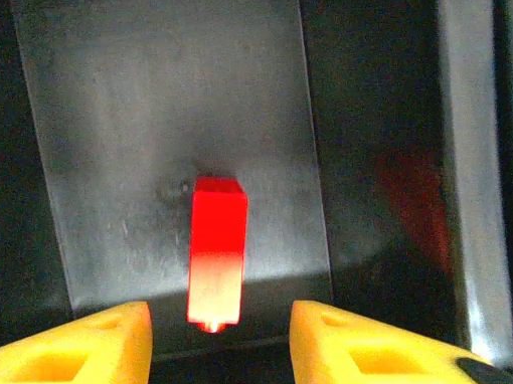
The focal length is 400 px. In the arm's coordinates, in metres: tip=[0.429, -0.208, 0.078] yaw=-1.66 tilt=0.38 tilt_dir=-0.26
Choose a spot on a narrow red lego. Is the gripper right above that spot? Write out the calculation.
Narrow red lego: pixel (218, 220)
Going straight down, the gripper lands at: (216, 292)
Error right in the image: about 0.001 m
Error up in the image: about 0.021 m
Image right, in the arm's axes = (cos(yaw), sin(yaw)) = (cos(-1.66), sin(-1.66)) = (-0.089, -0.996)
Image up, in the arm's axes = (-sin(yaw), cos(yaw)) = (0.996, -0.089)
Move = error right * image right + error up * image up = 0.001 * (-0.089, -0.996) + 0.021 * (0.996, -0.089) = (0.021, -0.003) m
New position = tip + move = (0.429, -0.208) + (0.021, -0.003) = (0.450, -0.211) m
Length of the move = sqrt(0.021^2 + (-0.003)^2) = 0.021 m
Lined up (within 0.02 m)? 0.021 >= 0.02, so no
